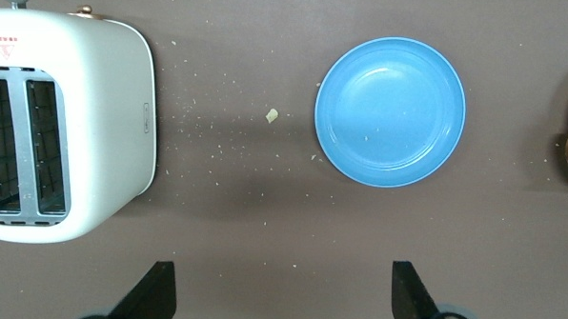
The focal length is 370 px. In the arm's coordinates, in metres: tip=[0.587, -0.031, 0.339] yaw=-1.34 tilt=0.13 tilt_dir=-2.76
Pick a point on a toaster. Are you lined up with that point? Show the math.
Toaster: at (79, 125)
Where the gripper would land: (295, 121)
Gap right in the picture ≈ -0.194 m
Gap up in the picture ≈ 0.033 m
Picture right, in the arm's axes = (cos(yaw), sin(yaw)) = (cos(-1.34), sin(-1.34)) = (0.229, -0.973)
Picture up, in the arm's axes = (-sin(yaw), cos(yaw)) = (0.973, 0.229)
Move = gap right × picture right + gap up × picture up = -0.194 × (0.229, -0.973) + 0.033 × (0.973, 0.229) = (-0.012, 0.196) m
Target = tip + move = (0.587, -0.031) + (-0.012, 0.196) = (0.575, 0.165) m
Distance to move = √((-0.012)² + 0.196²) = 0.196 m
Lined up (within 0.02 m)? 0.196 ≥ 0.02, so no
